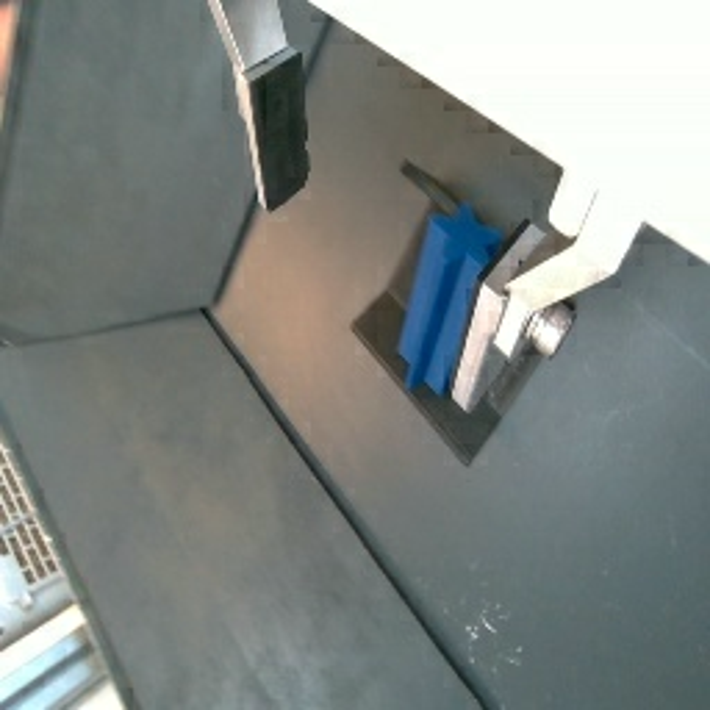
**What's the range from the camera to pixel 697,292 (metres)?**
0.261m

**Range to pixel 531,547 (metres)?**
0.323m

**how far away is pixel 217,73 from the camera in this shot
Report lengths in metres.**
0.373m

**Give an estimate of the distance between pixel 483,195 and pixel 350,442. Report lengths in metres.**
0.194m

